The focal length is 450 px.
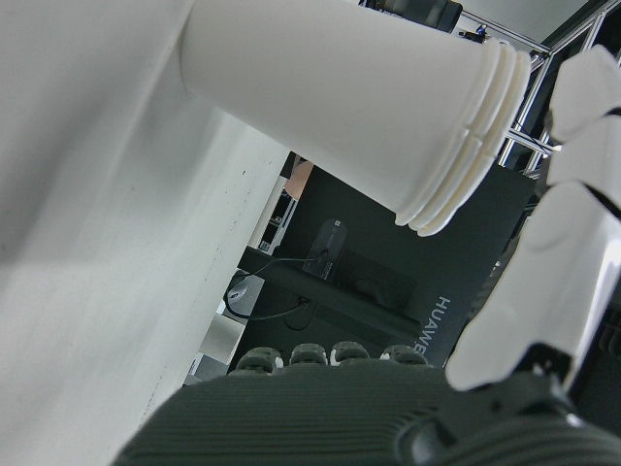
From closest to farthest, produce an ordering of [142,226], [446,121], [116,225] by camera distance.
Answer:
1. [446,121]
2. [116,225]
3. [142,226]

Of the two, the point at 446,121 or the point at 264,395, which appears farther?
the point at 446,121

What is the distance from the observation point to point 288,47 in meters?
0.16

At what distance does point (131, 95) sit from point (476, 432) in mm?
145

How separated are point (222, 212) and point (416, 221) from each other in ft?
0.67

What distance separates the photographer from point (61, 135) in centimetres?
13.1

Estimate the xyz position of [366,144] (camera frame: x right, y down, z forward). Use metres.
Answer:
(0.020, -0.033, 0.163)

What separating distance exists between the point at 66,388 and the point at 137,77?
151mm

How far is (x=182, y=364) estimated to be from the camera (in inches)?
18.81

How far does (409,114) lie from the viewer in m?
0.15

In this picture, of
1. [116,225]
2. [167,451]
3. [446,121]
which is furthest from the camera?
[116,225]

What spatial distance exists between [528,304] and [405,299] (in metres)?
0.63

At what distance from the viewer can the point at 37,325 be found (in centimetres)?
16.4

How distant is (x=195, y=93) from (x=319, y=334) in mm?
581

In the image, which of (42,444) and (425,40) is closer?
(425,40)

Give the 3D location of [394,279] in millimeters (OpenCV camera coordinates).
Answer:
(128, 67, 703)

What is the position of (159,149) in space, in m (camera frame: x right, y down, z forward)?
(-0.066, -0.037, 0.194)

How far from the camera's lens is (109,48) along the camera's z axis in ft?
0.44

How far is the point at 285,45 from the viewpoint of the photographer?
6.31 inches

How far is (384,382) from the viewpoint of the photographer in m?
0.11

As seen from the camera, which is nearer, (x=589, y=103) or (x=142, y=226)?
(x=589, y=103)

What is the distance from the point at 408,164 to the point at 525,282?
81 mm

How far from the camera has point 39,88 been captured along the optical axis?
115mm
